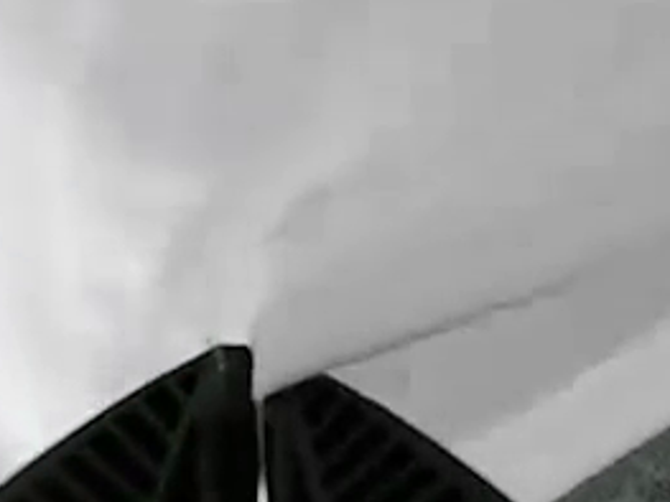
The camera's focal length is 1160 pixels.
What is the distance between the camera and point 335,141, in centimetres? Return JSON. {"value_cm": 15.0}
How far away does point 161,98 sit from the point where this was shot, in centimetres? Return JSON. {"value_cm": 15.0}
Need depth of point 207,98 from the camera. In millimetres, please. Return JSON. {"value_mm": 149}
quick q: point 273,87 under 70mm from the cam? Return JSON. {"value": false}
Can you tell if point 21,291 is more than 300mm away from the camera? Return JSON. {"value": false}
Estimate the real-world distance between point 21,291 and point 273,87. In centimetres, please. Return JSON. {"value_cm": 4.8}
